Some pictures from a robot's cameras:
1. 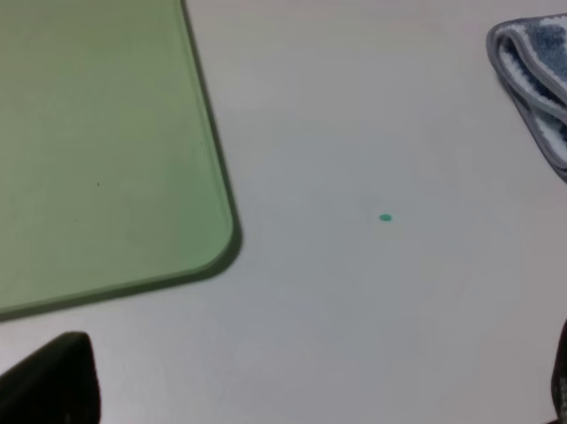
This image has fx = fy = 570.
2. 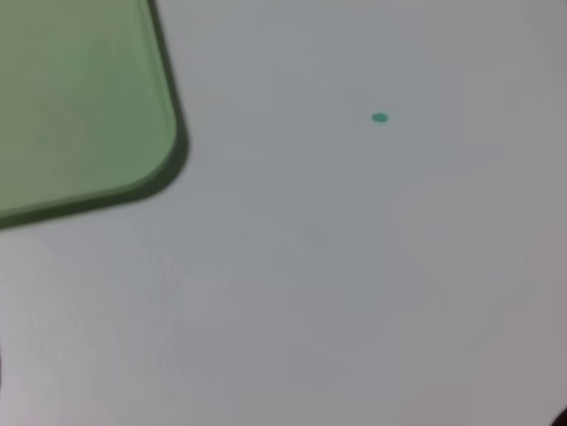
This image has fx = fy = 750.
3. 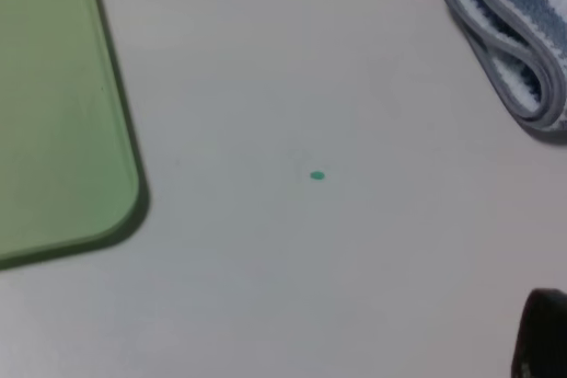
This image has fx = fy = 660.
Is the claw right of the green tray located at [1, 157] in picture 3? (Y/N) Y
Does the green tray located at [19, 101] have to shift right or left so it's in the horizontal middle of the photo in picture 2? right
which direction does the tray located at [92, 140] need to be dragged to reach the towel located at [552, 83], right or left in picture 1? right
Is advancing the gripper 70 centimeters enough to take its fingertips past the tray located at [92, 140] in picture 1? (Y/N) Y
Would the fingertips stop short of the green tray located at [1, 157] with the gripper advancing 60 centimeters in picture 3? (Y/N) N
